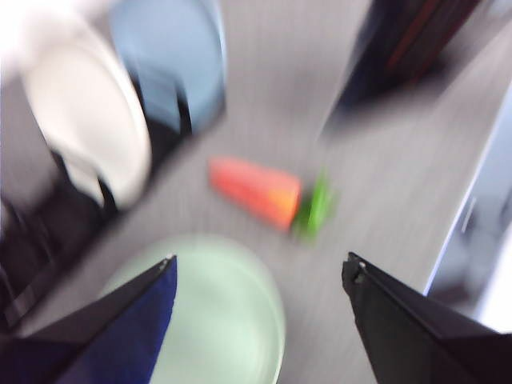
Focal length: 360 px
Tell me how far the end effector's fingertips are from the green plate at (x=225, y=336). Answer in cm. 27 cm
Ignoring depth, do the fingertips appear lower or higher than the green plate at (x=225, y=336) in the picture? higher
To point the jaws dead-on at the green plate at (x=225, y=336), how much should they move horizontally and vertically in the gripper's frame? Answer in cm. 4 cm left; 20 cm down
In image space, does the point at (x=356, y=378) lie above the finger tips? no
